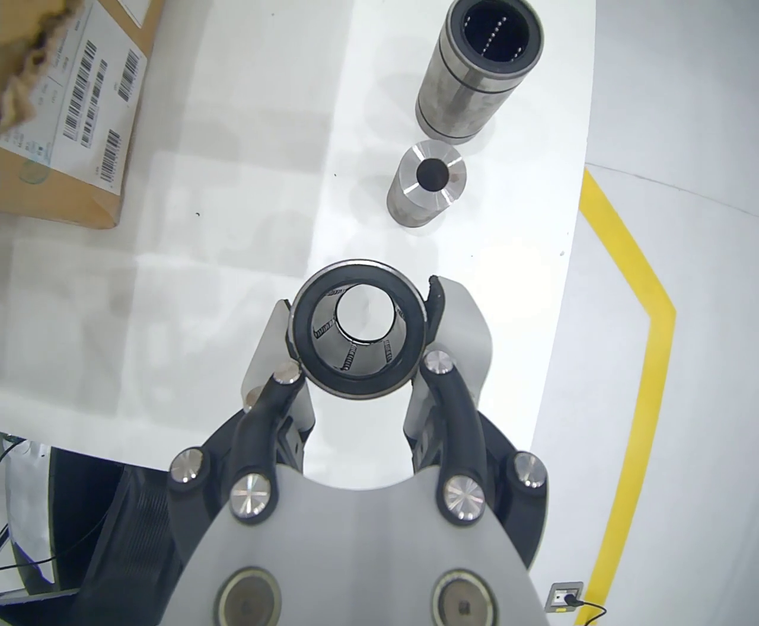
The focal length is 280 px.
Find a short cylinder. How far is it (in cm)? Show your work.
Location: (427, 186)
Edges: (396, 173), (458, 197)
Size in the image = sqrt((458 - 396)**2 + (197 - 173)**2) = 66 px
Actual size ~ 3.6 cm
Distance from the camera = focal length * actual size / size in the image = 280 * 3.6 / 66 = 15.3 cm
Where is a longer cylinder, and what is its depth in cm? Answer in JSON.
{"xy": [478, 70], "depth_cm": 12.9}
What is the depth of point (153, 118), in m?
0.19
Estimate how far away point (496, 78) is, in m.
0.13
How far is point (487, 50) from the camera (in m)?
0.16
